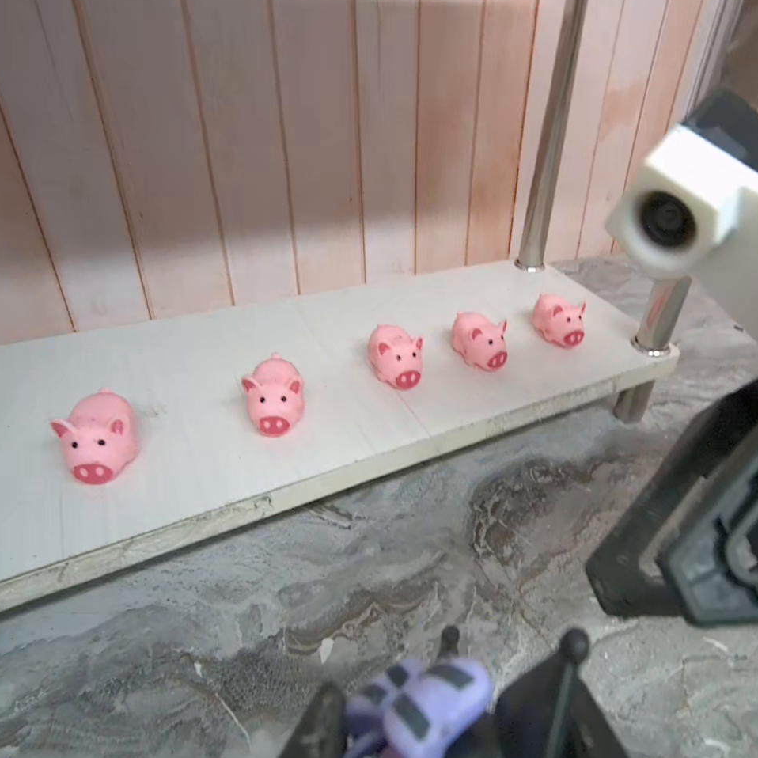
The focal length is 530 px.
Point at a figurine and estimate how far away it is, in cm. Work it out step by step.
Pixel: (100, 444)
Opposite edges: (80, 400), (119, 473)
Size in the image = sqrt((119 - 80)^2 + (473 - 400)^2) = 83 px
True size ≈ 4.0 cm
Depth = focal length * true size / size in the image = 530 * 4.0 / 83 = 25.5 cm
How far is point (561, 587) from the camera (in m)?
0.317
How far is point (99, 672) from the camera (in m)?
0.258
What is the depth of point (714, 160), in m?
0.138
